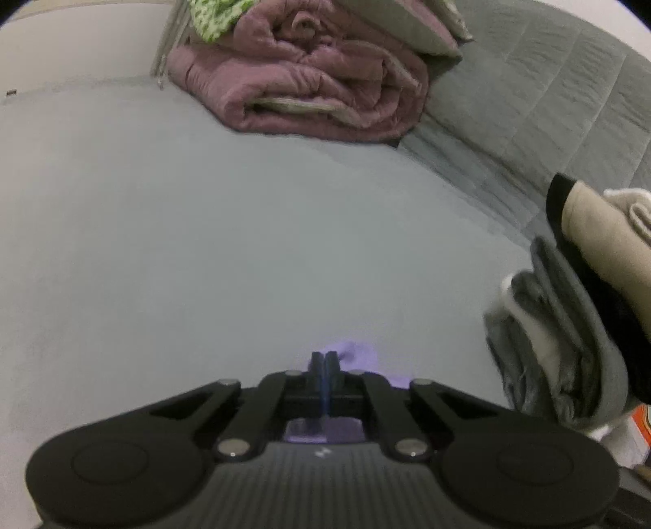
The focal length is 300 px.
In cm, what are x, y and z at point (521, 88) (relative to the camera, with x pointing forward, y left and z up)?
(48.5, -46.7, 46.7)

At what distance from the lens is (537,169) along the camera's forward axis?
19.29 inches

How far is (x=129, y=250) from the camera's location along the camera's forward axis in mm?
188

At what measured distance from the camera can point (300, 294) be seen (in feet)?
0.72

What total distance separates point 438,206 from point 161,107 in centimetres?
55.4

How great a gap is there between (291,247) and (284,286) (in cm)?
5.0

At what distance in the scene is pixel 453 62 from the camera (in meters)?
0.58

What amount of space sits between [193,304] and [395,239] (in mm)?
236

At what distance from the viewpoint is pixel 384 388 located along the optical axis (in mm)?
98

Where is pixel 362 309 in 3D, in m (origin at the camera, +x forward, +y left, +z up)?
(0.229, -0.030, -0.017)

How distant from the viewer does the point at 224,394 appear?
0.08 metres

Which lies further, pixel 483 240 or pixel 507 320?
pixel 483 240

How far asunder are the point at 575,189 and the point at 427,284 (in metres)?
0.17

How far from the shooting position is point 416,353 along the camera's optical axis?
0.21m

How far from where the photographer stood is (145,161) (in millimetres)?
287

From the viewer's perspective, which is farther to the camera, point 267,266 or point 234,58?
point 234,58

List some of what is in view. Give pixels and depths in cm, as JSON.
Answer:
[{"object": "pale grey sheet", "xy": [204, 244], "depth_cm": 22.1}, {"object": "folded pink quilt", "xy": [317, 81], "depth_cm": 47.3}]

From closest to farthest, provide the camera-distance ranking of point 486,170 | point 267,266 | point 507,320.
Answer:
point 267,266
point 507,320
point 486,170
